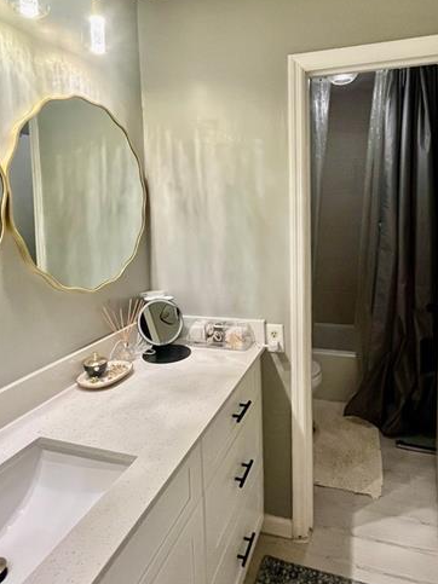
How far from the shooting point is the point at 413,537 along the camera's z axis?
180 centimetres

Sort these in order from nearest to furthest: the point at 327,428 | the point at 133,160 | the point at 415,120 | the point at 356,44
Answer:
the point at 356,44, the point at 133,160, the point at 415,120, the point at 327,428

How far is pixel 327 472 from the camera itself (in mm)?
2218

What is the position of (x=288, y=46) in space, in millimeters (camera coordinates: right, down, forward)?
(276, -978, 1372)

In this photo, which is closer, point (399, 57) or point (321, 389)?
point (399, 57)

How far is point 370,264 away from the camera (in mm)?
2479

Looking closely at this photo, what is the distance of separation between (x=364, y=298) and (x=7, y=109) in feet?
7.31

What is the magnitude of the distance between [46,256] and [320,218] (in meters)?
2.43

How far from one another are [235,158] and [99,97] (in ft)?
1.88

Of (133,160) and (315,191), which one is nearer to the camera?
(133,160)

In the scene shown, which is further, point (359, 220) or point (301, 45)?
point (359, 220)

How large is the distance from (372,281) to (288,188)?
1285mm

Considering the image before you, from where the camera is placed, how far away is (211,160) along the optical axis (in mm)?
1582

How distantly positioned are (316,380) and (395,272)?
33.2 inches

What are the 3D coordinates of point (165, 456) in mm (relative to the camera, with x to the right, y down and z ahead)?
(-120, 371, 972)

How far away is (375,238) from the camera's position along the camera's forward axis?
2.44m

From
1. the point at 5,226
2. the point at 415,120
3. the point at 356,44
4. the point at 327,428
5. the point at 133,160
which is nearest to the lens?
the point at 5,226

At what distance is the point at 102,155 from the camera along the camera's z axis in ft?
4.72

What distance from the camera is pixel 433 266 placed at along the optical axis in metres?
2.26

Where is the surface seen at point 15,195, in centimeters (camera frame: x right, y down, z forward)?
(-58, -29, 111)

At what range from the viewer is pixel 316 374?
2.50m

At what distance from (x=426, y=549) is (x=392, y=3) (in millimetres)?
2200

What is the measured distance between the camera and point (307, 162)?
1.48 meters
